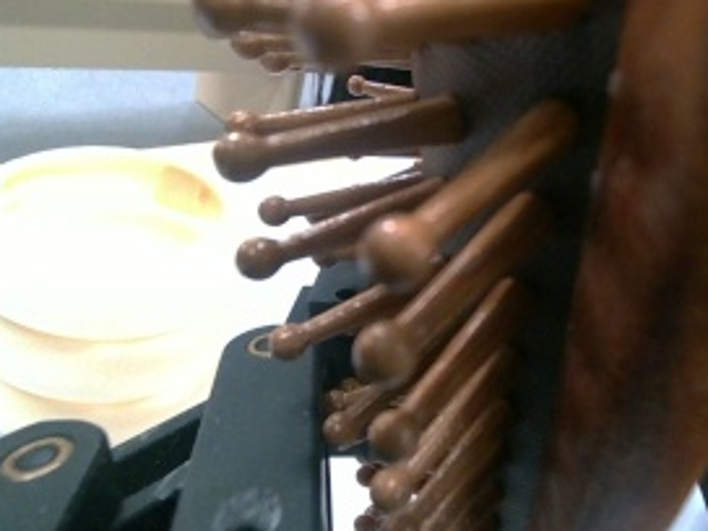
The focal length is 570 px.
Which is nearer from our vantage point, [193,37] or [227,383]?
[227,383]

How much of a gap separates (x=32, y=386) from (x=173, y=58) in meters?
1.52

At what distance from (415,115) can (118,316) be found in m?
0.17

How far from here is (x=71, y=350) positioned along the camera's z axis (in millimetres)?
215

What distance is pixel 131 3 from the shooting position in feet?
4.73

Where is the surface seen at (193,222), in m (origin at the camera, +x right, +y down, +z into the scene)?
(-0.068, -0.019, 0.255)

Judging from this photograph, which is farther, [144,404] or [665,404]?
[144,404]

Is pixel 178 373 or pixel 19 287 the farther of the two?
pixel 178 373

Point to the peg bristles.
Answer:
[425,258]

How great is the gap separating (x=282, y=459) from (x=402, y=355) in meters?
0.02

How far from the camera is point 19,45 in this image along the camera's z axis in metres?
1.36

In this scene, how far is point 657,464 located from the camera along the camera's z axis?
0.06 metres

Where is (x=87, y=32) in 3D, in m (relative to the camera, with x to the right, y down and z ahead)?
(-0.629, -0.558, 1.422)

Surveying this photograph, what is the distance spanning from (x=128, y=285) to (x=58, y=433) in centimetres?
14.2

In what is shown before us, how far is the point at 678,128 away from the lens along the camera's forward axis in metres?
0.04

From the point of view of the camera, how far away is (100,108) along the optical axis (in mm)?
1628

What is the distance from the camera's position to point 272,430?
66 mm

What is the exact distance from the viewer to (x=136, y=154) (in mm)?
261
